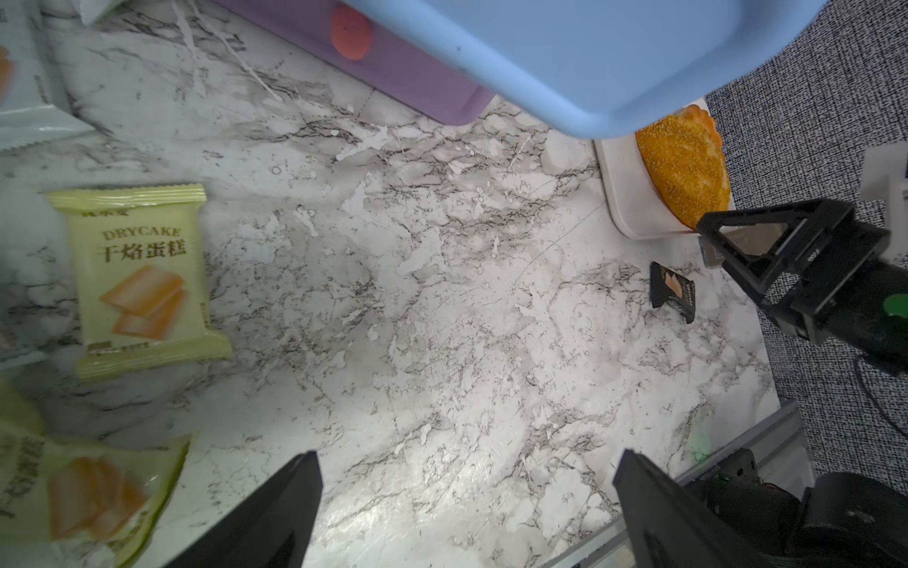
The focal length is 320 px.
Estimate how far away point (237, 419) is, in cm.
16.5
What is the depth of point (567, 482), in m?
0.26
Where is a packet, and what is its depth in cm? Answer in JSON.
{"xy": [134, 229], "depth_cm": 14.7}
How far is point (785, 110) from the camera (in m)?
0.51
